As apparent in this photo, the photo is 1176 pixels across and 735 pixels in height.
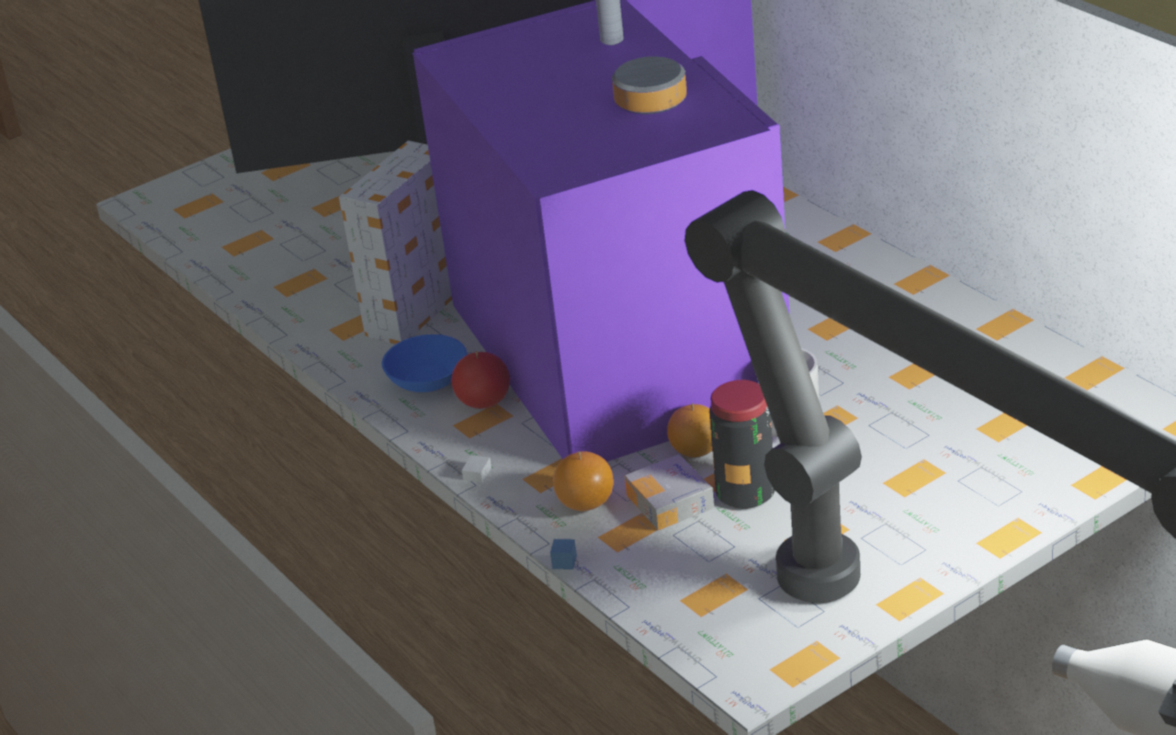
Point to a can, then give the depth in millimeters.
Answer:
(649, 84), 2488 millimeters

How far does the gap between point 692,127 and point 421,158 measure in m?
0.478

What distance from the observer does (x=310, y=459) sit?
4.060 meters

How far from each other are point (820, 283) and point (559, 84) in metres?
0.602

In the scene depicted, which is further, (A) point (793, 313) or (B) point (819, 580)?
(A) point (793, 313)

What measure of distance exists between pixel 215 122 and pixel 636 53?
2778 millimetres

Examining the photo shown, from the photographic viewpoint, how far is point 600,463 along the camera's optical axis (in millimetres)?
2494

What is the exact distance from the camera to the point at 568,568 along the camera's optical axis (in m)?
2.433

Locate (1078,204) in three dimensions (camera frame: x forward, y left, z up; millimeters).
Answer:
(2592, -586, 195)

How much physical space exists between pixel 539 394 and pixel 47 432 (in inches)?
22.80

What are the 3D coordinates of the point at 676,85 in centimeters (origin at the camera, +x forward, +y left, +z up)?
(249.5, -10.2, 32.4)

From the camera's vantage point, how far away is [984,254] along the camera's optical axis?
9.109 ft

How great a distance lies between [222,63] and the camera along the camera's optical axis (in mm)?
2958

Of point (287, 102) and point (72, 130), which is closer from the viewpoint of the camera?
point (287, 102)

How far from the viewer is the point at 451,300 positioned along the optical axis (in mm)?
2922

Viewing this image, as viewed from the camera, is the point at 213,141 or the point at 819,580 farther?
the point at 213,141

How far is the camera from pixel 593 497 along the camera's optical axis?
2.484m

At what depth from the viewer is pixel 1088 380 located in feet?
8.630

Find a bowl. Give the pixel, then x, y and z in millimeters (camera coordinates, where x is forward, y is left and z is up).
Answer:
(423, 362), at (2794, 212, 7)
